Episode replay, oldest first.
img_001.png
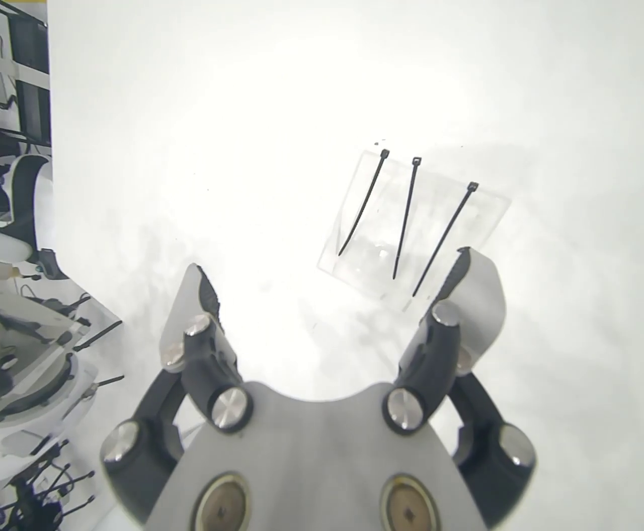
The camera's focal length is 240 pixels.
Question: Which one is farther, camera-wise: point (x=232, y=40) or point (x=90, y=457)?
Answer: Point (x=90, y=457) is further.

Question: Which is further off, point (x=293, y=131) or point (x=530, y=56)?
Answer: Farther: point (x=293, y=131)

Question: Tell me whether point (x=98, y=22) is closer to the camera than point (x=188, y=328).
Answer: no

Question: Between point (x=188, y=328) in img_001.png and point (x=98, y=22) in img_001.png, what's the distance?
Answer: 49.2 cm or so.

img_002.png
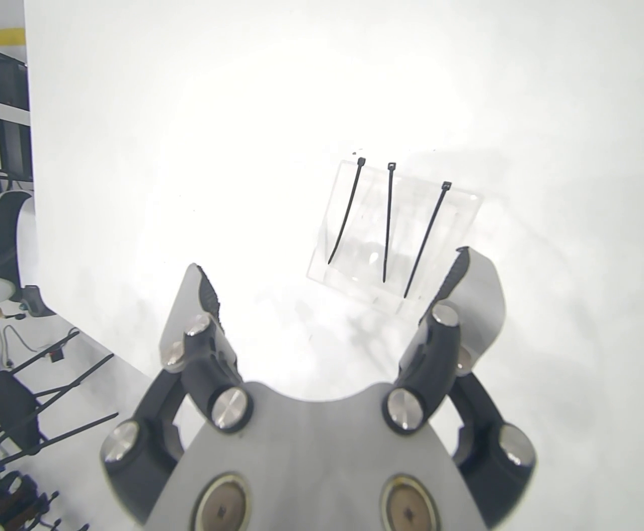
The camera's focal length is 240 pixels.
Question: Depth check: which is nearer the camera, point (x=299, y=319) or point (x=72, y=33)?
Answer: Point (x=299, y=319), by the look of it.

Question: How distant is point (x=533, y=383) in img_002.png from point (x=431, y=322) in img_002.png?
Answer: Straight line: 16.7 cm.

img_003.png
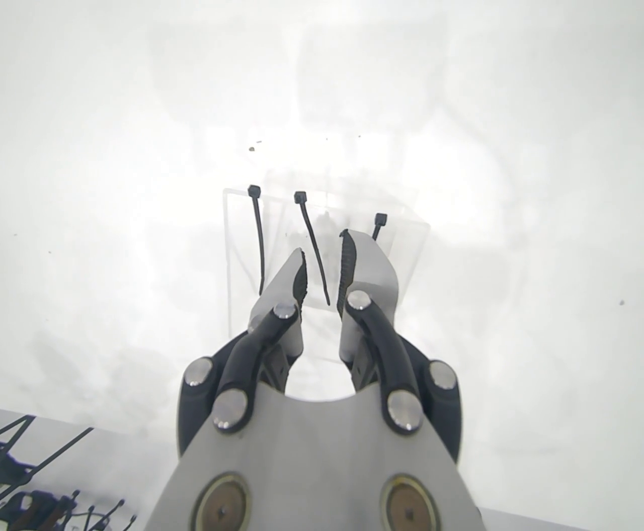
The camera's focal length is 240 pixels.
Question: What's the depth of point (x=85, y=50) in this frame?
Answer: About 11.6 cm.

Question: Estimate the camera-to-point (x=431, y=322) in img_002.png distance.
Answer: Roughly 8.0 cm from the viewpoint.

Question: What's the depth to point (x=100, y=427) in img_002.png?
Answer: Close to 181.0 cm.

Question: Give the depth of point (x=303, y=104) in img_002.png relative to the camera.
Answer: About 19.8 cm.

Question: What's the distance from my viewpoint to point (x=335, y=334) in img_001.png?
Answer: Its depth is about 22.7 cm.

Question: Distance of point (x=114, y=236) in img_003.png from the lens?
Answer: Somewhere near 16.7 cm.

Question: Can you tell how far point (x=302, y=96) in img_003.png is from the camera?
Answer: I'd estimate 11.3 cm.

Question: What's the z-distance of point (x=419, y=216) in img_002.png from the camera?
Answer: About 18.0 cm from the camera.

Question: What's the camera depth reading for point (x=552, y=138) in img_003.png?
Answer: I'd say 11.0 cm.

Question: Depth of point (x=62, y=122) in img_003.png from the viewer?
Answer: Point (x=62, y=122) in img_003.png sits about 13.4 cm away.

